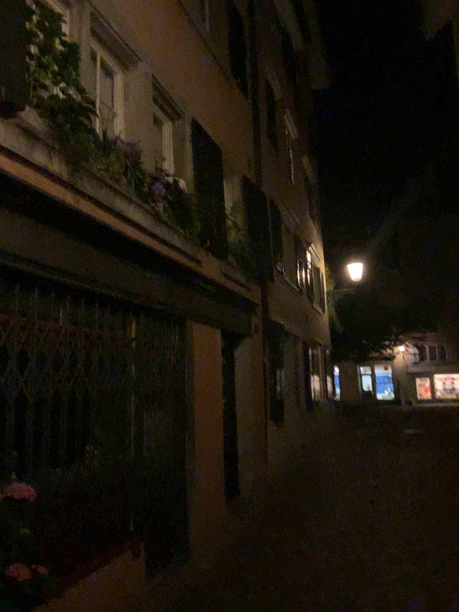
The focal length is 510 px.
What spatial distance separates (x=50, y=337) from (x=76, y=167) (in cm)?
112

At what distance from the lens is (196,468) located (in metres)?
4.87

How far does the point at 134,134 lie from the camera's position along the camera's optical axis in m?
4.59

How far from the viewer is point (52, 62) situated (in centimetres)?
319

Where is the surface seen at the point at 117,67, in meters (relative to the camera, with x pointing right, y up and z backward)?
(-0.98, 2.05, -4.49)

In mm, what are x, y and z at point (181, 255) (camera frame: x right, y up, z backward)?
(-420, 391, -4574)

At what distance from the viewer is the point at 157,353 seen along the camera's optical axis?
14.7 feet

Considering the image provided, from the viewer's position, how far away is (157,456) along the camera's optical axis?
4.30m

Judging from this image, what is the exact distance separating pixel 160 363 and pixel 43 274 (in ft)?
5.84

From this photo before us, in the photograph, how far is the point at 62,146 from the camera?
3193 mm

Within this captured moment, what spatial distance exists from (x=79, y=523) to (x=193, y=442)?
1.81 meters

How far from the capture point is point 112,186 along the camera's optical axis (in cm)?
376

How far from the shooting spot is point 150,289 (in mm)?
4172

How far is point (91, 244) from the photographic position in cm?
343

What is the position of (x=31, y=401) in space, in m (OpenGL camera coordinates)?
(-1.12, -0.58, -2.88)
